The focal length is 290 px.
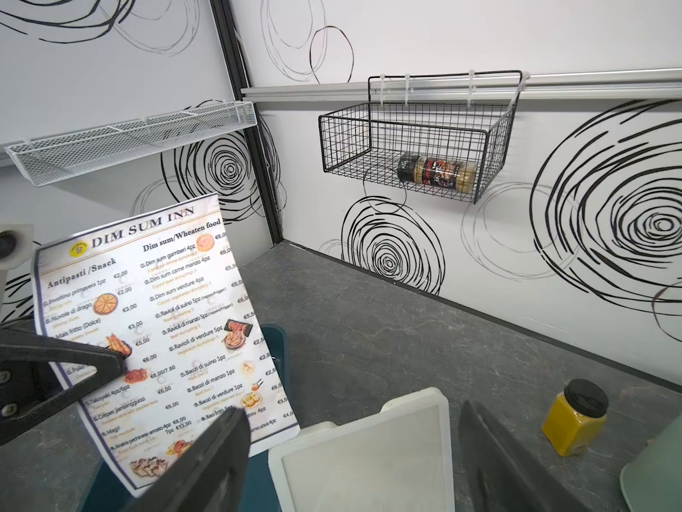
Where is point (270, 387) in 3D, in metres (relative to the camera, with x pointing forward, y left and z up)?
(0.229, 0.055, -0.097)

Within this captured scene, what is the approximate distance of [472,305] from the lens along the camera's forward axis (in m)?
0.66

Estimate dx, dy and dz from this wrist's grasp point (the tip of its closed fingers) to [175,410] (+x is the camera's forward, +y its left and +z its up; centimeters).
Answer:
(12.9, 13.0, -6.0)

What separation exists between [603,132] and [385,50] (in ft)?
1.24

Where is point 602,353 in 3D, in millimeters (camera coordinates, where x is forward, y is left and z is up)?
(518, -495, -172)

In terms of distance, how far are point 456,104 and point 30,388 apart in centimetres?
59.2

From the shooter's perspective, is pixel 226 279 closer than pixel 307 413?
Yes

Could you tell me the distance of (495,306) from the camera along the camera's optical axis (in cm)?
62.0

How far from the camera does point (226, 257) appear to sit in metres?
0.23

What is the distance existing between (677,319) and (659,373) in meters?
0.11

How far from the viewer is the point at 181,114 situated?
0.68 m

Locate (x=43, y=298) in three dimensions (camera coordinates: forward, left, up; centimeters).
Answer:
(22.0, 21.8, -2.9)

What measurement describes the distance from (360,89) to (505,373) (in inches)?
22.28

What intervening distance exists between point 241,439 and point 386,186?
644 millimetres

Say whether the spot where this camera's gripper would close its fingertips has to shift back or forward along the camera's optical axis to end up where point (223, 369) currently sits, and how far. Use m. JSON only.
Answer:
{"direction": "forward", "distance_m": 0.129}

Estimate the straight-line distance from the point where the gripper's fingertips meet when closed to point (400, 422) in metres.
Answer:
0.20

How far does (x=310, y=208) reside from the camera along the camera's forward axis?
88.8 cm

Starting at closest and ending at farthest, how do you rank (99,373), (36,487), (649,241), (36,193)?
(99,373) → (649,241) → (36,487) → (36,193)

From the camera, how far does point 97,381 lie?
0.694 feet

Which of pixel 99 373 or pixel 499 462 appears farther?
pixel 99 373

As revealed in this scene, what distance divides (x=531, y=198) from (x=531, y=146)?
85mm

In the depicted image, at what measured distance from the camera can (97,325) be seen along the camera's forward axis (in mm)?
217

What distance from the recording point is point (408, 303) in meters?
0.67

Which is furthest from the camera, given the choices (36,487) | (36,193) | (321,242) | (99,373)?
(321,242)

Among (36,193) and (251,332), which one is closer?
(251,332)

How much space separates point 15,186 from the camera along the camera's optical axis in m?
0.53

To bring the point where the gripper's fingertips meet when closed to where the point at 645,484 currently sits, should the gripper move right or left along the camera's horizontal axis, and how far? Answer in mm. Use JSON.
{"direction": "right", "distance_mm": 338}
